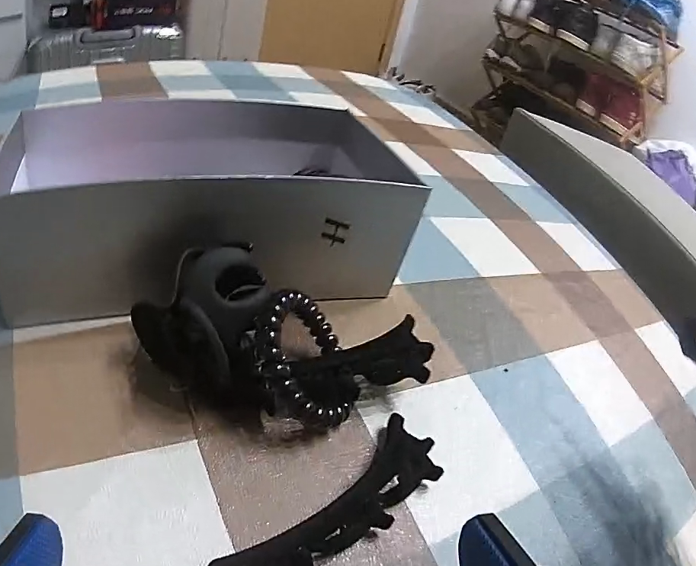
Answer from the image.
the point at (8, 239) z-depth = 5 in
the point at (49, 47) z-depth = 41 in
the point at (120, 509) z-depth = 5 in
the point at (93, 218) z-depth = 6 in
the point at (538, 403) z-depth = 8 in
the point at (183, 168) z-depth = 10 in
